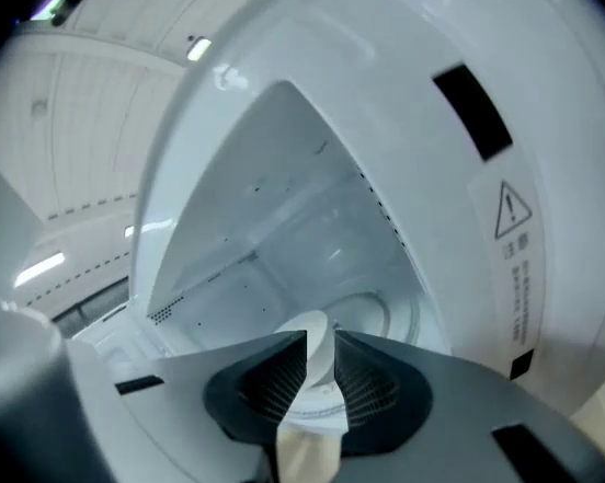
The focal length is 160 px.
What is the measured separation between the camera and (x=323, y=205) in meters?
0.32

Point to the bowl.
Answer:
(319, 359)

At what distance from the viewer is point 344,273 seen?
33.7 cm

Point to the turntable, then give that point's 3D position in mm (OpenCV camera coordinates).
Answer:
(372,315), at (93, 101, 200)

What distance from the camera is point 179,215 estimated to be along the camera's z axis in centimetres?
7.0

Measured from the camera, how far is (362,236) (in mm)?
303

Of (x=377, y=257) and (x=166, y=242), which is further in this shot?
(x=377, y=257)

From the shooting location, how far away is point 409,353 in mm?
61

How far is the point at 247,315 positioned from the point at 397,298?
0.909 ft

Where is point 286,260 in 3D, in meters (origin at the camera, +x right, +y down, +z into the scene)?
(-0.038, 0.044, 0.388)

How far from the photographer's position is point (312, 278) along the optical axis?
1.227 ft

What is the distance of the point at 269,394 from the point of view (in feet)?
0.21

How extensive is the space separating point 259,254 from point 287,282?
0.317ft

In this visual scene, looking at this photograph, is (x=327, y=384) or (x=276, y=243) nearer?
(x=327, y=384)

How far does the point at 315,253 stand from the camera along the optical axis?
35.6cm

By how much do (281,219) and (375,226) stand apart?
0.572 ft

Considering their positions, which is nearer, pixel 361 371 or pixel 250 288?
pixel 361 371

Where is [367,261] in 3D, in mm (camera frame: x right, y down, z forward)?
(128, 39, 310)

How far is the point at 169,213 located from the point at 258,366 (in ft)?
0.27
